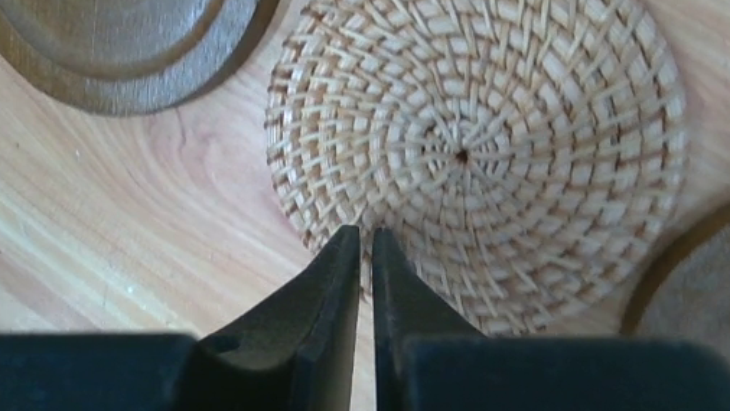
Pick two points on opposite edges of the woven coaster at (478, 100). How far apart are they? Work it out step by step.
Real size ≈ 10.2 cm
Opposite edges: (295, 28), (672, 207)
Size in pixels = √((672 − 295)² + (207 − 28)²) = 417 px
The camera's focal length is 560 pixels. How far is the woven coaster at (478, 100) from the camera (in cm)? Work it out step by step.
Distance = focal length × real size ÷ size in pixels = 560 × 10.2 ÷ 417 = 13.7 cm
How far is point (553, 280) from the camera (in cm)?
14.2
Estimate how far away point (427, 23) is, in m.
0.136
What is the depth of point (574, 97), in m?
0.131
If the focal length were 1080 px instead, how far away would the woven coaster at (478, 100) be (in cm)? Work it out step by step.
Distance = focal length × real size ÷ size in pixels = 1080 × 10.2 ÷ 417 = 26.4 cm
